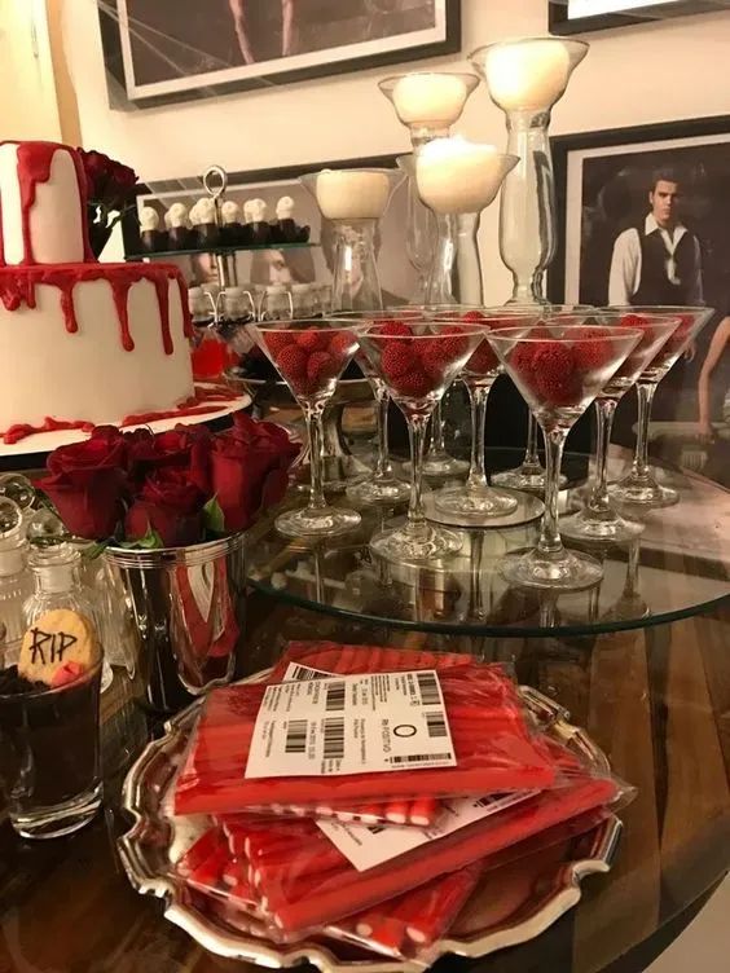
**Question:** Which one is physically bigger: the silver serving platter, or the silver bucket vase? Tell me briefly.
**Answer:** The silver serving platter comes out bigger.

**Question:** Looking at this picture, how long is the red rose bouquet at (170, 483)? Report lengths in cm. Tell me briefly.
**Answer:** It's about 16.9 centimetres long.

**Question:** From this photo, how wide is the silver bucket vase? Report lengths in cm. Tell me briefly.
**Answer:** It measures about 8.5 centimetres.

**Question:** Any idea how far the red rose bouquet at (170, 483) is from the silver serving platter at (343, 952)? Report lengths in cm. Tell me briefly.
**Answer:** I get 34.3 centimetres.

